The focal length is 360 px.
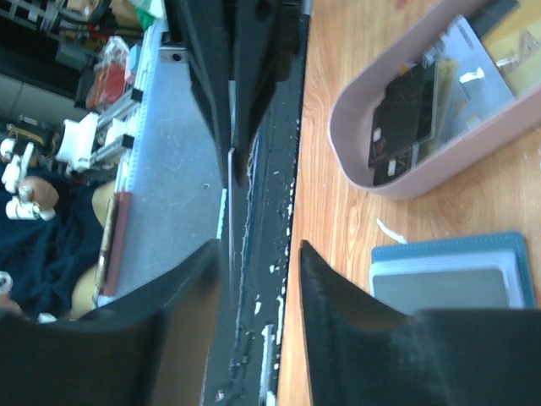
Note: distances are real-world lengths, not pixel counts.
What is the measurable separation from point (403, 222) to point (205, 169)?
1.038ft

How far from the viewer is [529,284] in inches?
8.06

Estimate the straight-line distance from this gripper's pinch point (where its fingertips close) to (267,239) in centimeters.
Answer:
24.4

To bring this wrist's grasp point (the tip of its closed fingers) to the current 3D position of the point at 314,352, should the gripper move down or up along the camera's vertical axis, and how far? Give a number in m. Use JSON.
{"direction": "down", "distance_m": 0.018}

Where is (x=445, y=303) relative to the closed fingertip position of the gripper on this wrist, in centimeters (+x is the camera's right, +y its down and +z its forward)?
(11.4, 4.4, 7.6)

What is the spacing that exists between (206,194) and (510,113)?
37.9 centimetres

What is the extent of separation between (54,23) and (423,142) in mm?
5132

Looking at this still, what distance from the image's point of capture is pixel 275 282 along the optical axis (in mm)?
370

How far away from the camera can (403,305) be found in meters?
0.246

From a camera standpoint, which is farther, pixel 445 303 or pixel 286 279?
pixel 286 279

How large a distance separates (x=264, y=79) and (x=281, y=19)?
0.030 meters

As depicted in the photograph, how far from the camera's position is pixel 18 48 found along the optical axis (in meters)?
3.826

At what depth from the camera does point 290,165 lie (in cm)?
39.0

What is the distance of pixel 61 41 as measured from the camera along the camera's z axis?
4.217 meters

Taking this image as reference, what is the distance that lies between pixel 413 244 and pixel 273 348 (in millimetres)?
176

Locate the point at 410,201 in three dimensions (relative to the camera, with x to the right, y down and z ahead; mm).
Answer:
(107, -1, 276)

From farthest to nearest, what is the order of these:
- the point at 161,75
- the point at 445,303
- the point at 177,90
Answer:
the point at 161,75 > the point at 177,90 > the point at 445,303

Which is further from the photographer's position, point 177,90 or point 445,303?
point 177,90

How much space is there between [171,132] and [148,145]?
99 mm

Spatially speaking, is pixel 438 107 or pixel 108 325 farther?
pixel 438 107

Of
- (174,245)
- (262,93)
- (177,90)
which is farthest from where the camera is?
(177,90)

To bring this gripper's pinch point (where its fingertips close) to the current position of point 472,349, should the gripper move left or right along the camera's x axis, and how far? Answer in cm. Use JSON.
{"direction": "right", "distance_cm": 2.3}

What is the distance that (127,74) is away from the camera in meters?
3.325

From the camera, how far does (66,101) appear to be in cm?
388.9

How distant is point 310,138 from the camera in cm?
37.5

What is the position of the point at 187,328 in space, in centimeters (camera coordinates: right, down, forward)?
(-2.1, 3.1, 9.1)

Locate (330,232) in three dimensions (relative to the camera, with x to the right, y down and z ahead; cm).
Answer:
(5.4, 2.6, 32.9)
